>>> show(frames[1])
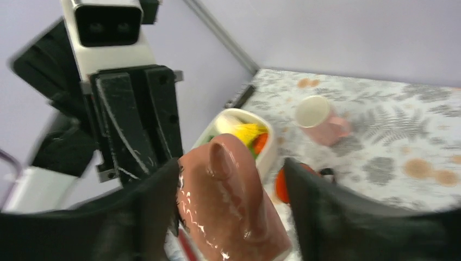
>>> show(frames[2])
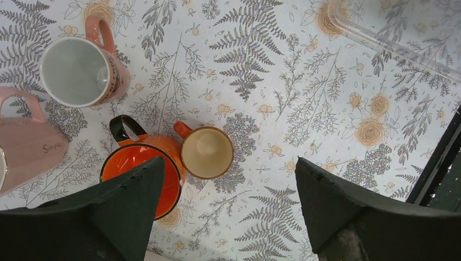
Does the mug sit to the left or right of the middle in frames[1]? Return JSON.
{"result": "right"}

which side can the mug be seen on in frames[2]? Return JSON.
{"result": "left"}

